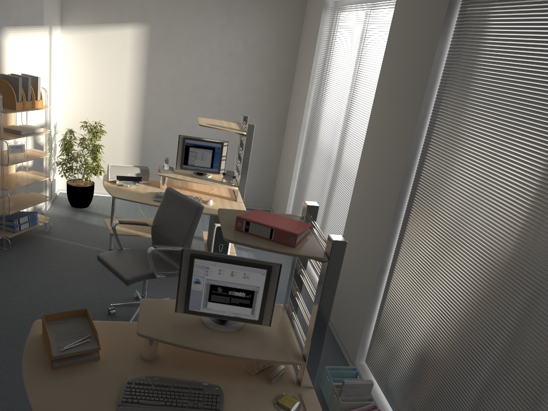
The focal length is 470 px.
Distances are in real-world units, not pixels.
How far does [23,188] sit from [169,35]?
2568mm

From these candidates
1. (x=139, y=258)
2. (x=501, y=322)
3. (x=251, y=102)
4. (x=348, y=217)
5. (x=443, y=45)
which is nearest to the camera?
(x=501, y=322)

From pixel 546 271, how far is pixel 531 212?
29 centimetres

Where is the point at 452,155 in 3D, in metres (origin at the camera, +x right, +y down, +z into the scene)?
(1.09, -0.30, 2.90)

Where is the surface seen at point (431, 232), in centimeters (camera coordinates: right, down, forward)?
(101, 17, 306)

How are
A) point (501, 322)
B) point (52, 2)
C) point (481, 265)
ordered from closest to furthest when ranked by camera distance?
point (501, 322)
point (481, 265)
point (52, 2)

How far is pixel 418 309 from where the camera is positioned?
123 inches

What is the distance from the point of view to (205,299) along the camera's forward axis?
2.50 m

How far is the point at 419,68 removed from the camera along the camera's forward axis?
325 cm

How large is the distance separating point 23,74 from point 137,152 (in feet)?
6.47

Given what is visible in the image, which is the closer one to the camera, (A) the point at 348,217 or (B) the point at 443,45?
(B) the point at 443,45

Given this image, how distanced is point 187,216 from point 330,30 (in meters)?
3.10

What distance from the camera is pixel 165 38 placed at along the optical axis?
605 centimetres

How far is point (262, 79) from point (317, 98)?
3.77 ft

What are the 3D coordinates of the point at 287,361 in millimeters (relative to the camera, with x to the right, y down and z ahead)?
(66, 780, 2374)

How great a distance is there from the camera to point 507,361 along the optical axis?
7.59 feet

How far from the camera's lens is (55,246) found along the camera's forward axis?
497 cm

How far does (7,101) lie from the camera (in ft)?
14.7

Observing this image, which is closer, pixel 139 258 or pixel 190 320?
pixel 190 320

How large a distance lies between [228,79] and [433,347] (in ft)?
15.1

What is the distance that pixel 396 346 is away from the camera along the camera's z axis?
3356 mm

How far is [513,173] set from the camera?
7.85 ft

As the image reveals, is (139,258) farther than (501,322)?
Yes
